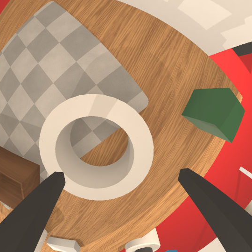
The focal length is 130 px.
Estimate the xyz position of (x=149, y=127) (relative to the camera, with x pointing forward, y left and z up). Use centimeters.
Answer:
(16.4, -3.1, -0.2)

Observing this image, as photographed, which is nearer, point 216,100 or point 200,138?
point 216,100

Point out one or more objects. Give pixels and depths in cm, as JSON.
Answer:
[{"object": "bin", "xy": [12, 170], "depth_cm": 11.6}, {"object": "block", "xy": [215, 112], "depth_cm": 10.5}]

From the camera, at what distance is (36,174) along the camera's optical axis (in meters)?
0.148

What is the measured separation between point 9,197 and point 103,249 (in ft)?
0.902

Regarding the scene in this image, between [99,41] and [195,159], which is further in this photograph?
[195,159]

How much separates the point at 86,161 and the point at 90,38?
16.4 cm

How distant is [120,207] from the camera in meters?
0.190

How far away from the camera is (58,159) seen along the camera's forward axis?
0.367ft

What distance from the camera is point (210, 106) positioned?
115mm

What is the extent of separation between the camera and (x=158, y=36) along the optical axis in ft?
0.457

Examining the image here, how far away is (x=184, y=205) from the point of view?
4.503ft

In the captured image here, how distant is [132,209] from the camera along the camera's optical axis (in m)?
0.194

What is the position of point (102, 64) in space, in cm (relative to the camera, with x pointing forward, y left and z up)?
(13.9, 2.7, 7.4)

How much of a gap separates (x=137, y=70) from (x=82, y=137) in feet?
0.357

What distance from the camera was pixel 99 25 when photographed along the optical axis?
12.8 centimetres

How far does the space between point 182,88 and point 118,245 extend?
14.88 inches

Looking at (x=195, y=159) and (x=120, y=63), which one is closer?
(x=120, y=63)
